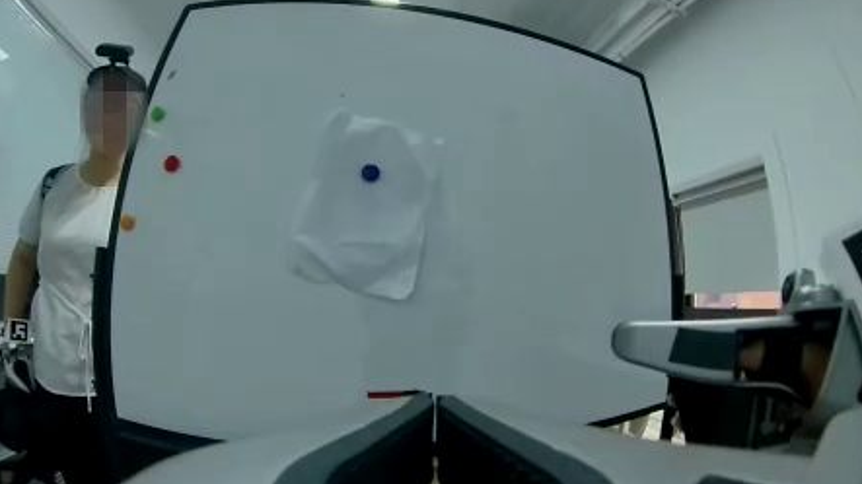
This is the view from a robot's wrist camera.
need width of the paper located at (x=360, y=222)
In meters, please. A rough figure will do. 0.20
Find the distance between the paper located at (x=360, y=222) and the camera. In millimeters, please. 467
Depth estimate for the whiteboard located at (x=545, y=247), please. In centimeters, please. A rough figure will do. 52
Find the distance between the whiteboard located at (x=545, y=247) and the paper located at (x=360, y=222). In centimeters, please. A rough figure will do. 33
